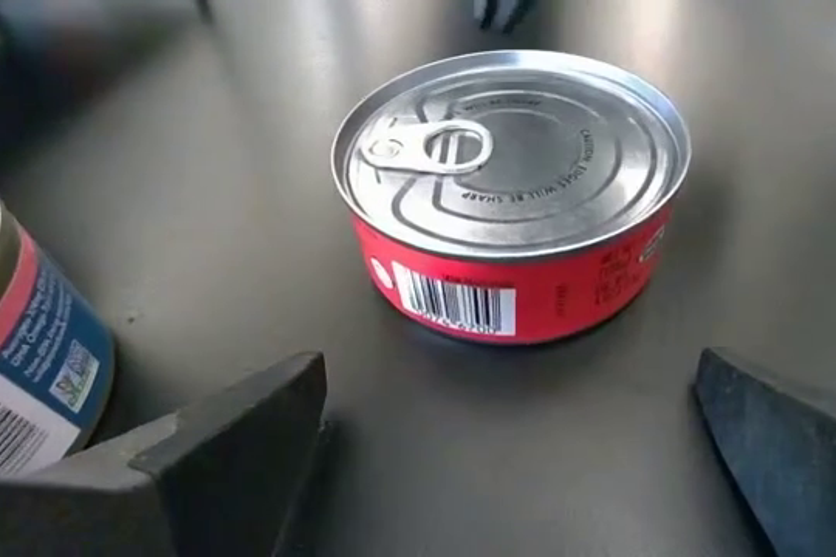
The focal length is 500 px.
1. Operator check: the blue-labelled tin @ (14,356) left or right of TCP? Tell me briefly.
Left, that's it.
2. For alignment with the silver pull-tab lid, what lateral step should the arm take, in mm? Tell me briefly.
Looks like 1 millimeter to the left.
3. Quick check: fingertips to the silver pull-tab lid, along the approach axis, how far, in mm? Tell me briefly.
Approximately 14 millimeters.
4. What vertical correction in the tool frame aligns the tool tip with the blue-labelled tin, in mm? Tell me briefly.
Approximately 12 millimeters up.
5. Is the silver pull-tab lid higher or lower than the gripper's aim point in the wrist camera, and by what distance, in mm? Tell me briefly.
Roughly 36 millimeters up.
